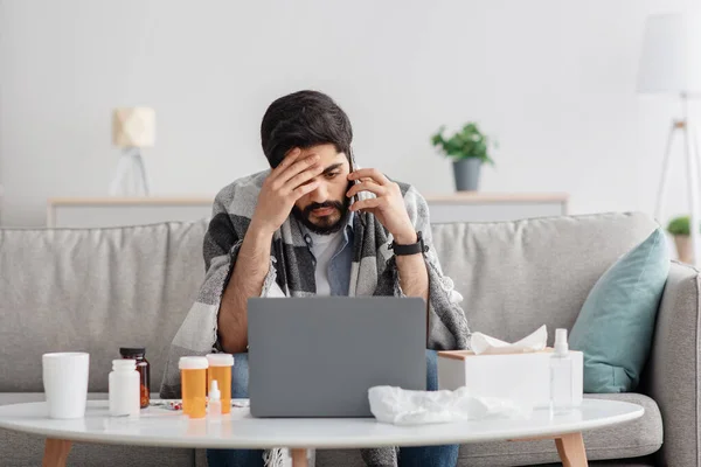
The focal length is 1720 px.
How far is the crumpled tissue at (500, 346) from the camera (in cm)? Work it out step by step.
Edge pixels: (469, 344), (547, 336)
Physical span ~ 15.5 cm
Apparent span = sqrt((547 - 469)**2 + (344 - 336)**2) = 78 px
Depth = focal length * physical span / apparent span = 1720 * 15.5 / 78 = 341.8 cm
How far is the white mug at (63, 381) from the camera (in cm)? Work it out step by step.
Edge pixels: (65, 352), (65, 419)
Physical span ~ 13.3 cm
Apparent span = 419 - 352 = 67 px
Depth = focal length * physical span / apparent span = 1720 * 13.3 / 67 = 341.4 cm
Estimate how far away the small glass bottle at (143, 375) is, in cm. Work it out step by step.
Edge pixels: (122, 347), (145, 407)
Physical span ~ 13.3 cm
Apparent span = sqrt((145 - 122)**2 + (407 - 347)**2) = 64 px
Depth = focal length * physical span / apparent span = 1720 * 13.3 / 64 = 357.4 cm
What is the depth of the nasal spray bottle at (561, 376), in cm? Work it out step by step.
Edge pixels: (561, 328), (560, 412)
Physical span ~ 16.5 cm
Apparent span = sqrt((561 - 560)**2 + (412 - 328)**2) = 84 px
Depth = focal length * physical span / apparent span = 1720 * 16.5 / 84 = 337.9 cm
